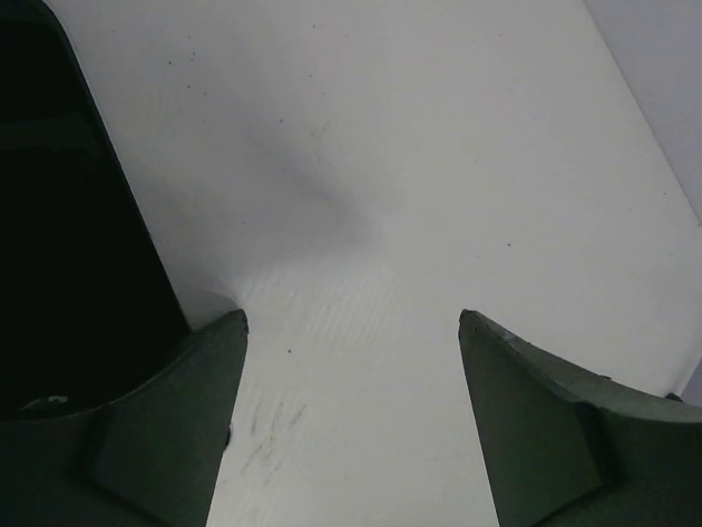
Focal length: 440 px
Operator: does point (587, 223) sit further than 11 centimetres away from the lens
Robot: Yes
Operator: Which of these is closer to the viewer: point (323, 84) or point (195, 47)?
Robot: Point (195, 47)
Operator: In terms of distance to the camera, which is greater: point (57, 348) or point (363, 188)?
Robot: Point (363, 188)
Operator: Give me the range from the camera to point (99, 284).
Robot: Approximately 11.5 centimetres
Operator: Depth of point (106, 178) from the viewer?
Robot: Approximately 10.8 centimetres
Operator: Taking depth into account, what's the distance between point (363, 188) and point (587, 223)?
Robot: Approximately 18.8 centimetres
